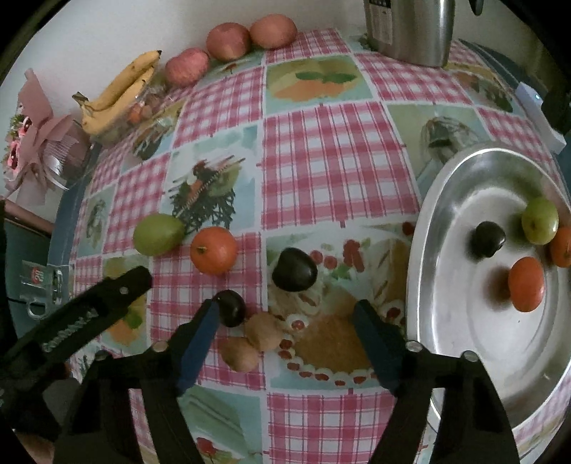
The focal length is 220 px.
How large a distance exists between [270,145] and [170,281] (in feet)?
0.53

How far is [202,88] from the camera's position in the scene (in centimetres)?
26.3

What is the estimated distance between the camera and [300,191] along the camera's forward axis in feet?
0.56

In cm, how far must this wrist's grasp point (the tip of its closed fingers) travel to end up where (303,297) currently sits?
2.5

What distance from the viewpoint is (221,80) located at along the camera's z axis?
25.3cm

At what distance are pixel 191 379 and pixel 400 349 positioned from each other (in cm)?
8.1

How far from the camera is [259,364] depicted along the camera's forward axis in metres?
0.15

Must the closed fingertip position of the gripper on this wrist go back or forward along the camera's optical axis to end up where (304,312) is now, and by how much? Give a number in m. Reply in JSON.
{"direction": "forward", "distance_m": 0.019}

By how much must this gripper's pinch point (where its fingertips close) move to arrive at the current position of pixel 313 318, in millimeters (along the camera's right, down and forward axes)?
(19, 15, 17)

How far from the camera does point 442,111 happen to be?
0.15 meters

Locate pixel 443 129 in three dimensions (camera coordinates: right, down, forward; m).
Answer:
(0.153, -0.112, 0.148)

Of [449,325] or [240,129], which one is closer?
[449,325]

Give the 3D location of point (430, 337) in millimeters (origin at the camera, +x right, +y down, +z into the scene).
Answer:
(99, 62, 114)

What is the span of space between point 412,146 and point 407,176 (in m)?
0.03

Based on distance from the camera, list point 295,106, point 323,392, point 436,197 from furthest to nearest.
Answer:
point 295,106
point 323,392
point 436,197

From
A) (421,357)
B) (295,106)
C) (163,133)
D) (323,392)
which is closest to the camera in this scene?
(421,357)

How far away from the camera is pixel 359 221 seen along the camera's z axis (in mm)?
152

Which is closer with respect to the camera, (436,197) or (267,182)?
(436,197)

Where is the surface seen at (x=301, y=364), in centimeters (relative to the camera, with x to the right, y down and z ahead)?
(1.2, 8.5, 13.9)

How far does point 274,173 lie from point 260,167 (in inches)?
0.64

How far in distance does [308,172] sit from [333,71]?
6.20 inches

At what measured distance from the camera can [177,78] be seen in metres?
0.26

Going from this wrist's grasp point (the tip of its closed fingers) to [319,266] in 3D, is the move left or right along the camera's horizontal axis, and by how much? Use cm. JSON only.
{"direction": "right", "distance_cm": 2.4}

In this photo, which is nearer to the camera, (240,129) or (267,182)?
(267,182)

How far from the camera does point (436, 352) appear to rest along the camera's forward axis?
111 mm

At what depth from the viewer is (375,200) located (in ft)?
0.50

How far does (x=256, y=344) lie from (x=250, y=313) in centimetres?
3.1
